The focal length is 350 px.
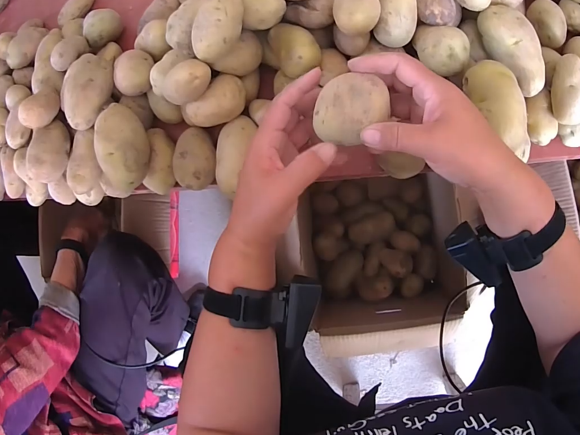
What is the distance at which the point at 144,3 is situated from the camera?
1.474ft

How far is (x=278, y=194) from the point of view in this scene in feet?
0.896

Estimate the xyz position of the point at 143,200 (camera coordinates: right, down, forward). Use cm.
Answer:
(-29.5, -2.6, 65.6)

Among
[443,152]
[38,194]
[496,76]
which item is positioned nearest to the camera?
[443,152]

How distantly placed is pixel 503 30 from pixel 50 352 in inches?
28.90

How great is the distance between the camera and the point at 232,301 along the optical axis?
0.964 feet

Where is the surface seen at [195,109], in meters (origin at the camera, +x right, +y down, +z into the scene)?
(-0.106, -0.116, 0.362)

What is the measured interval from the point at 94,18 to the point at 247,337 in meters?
0.473

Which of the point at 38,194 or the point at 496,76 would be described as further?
the point at 38,194

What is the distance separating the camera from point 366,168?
1.284 ft

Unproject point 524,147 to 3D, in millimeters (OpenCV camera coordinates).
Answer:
(265, -72, 324)

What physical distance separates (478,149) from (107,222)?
64.3 cm

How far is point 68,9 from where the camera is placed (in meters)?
0.426

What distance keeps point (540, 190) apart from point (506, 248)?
2.35 inches

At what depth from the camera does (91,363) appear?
1.599ft

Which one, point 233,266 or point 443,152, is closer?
point 443,152

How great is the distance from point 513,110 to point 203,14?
0.310 m

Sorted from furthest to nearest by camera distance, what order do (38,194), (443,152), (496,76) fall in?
1. (38,194)
2. (496,76)
3. (443,152)

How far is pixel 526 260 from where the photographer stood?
0.804 ft

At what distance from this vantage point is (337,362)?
805mm

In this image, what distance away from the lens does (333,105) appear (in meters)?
0.255

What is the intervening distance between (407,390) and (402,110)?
0.760 meters
